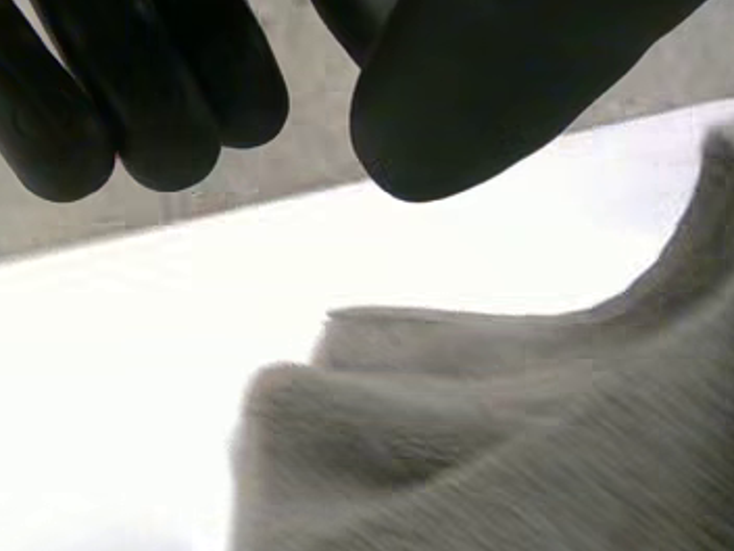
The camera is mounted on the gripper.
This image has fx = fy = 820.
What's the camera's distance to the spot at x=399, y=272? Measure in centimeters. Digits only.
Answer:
59.8
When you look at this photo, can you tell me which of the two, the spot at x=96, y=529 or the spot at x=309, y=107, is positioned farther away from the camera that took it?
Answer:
spot at x=309, y=107
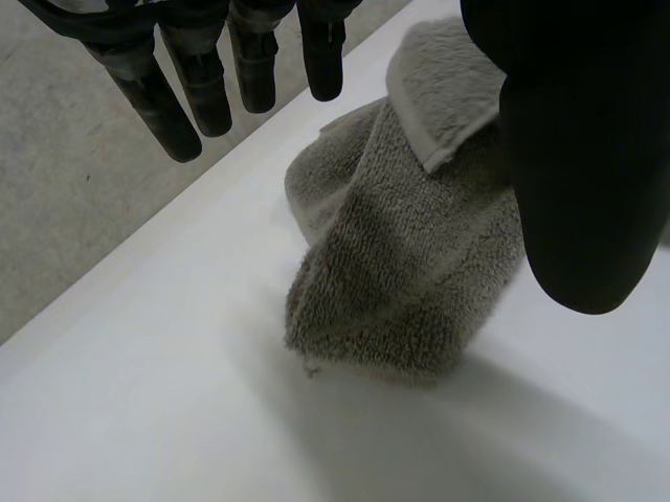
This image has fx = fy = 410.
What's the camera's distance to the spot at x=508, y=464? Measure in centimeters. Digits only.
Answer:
23.3
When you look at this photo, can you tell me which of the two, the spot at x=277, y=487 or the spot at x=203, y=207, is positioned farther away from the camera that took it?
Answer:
spot at x=203, y=207
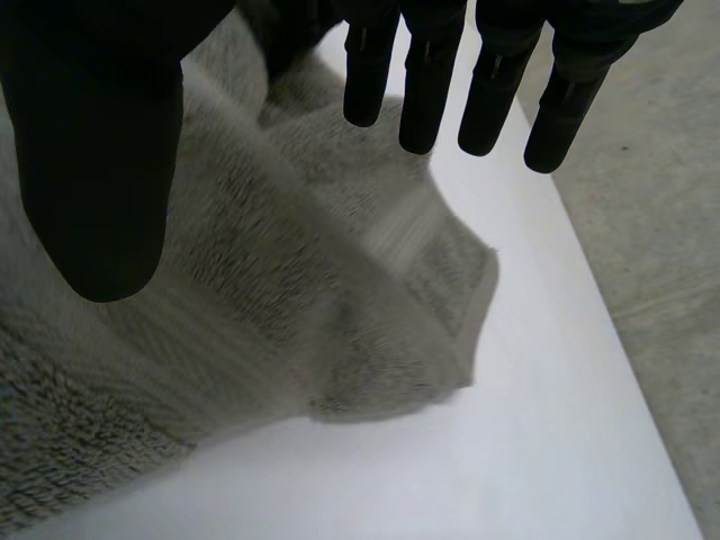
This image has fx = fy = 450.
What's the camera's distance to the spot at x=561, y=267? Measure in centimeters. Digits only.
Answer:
53.9
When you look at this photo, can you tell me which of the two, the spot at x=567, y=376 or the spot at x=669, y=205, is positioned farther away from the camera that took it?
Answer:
spot at x=669, y=205
